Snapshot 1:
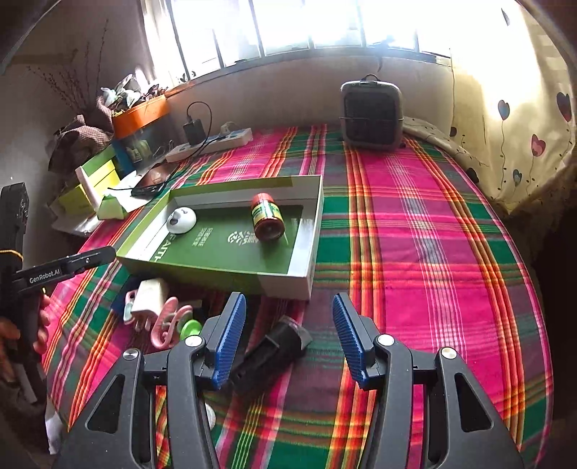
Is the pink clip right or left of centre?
Left
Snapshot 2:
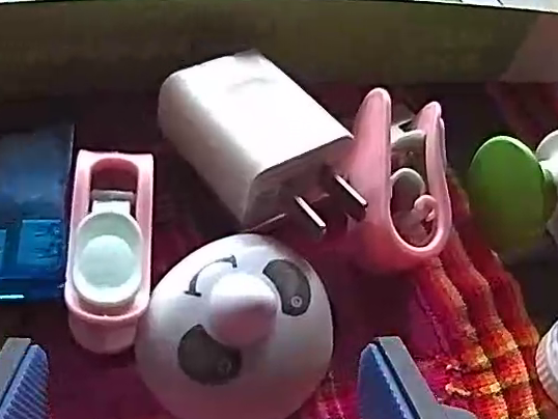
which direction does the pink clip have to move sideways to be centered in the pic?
Left
